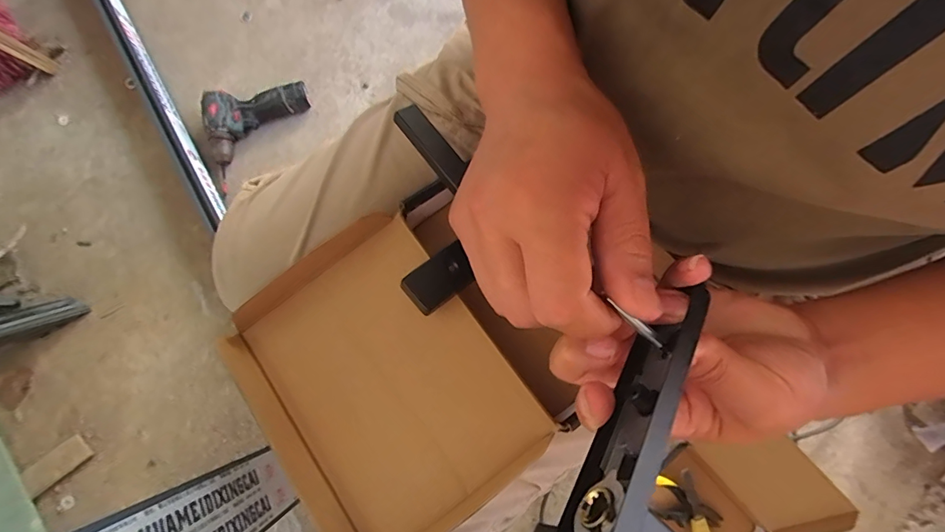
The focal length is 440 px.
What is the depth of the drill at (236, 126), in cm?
90.5
